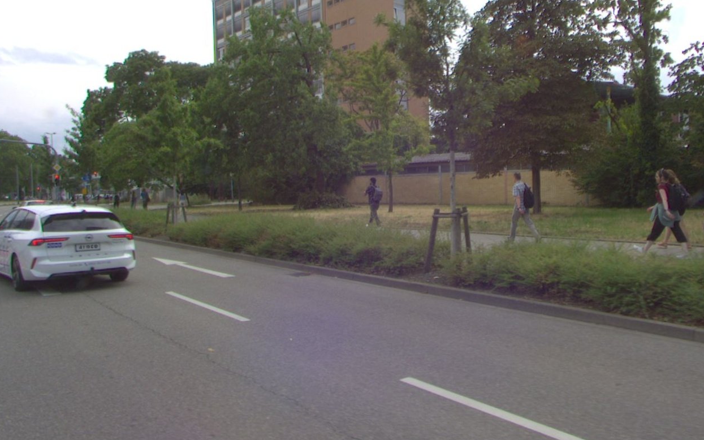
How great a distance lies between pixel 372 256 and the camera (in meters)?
10.9

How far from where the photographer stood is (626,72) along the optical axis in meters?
23.3

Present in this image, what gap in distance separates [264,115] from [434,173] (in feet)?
40.2

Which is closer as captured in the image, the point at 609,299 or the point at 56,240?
the point at 609,299

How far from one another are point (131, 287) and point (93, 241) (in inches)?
41.5

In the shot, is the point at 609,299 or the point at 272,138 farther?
the point at 272,138

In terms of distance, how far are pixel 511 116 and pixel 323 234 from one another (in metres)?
10.9

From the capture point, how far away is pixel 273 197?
4698cm

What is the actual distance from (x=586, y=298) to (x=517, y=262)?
1314 mm

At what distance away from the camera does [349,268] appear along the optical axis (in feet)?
36.0

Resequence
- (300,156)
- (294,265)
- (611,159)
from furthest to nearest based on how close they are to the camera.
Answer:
(300,156), (611,159), (294,265)

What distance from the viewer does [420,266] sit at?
10433 millimetres

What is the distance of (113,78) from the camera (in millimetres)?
75748

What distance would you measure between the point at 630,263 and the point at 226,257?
10.4m

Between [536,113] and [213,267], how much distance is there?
13416 mm

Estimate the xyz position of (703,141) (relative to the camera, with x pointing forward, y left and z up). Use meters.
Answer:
(23.03, -15.32, 3.29)

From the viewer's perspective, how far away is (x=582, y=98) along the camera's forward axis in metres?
20.2

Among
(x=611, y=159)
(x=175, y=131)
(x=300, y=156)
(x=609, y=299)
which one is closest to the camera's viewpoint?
(x=609, y=299)

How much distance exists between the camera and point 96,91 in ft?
265

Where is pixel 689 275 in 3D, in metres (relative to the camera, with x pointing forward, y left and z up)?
(6.28, -3.96, -0.63)

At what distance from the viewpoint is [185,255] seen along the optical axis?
15.5m

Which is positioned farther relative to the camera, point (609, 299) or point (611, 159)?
point (611, 159)

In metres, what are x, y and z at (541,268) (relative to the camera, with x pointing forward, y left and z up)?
(7.47, -2.60, -0.65)
